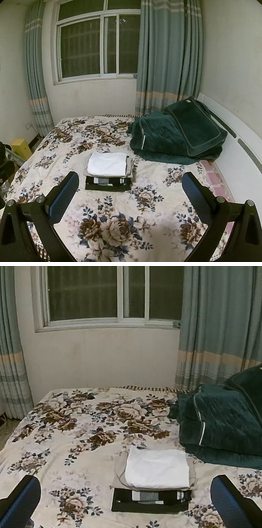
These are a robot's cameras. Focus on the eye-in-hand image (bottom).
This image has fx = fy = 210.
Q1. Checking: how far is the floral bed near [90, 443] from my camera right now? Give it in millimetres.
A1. ~815 mm

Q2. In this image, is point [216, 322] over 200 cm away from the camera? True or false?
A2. false

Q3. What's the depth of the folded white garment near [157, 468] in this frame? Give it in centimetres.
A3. ~52.8 cm

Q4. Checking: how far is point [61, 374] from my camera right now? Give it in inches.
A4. ~57.3 in

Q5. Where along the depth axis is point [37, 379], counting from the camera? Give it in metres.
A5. ~1.501 m

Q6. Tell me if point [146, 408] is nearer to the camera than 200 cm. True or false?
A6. true

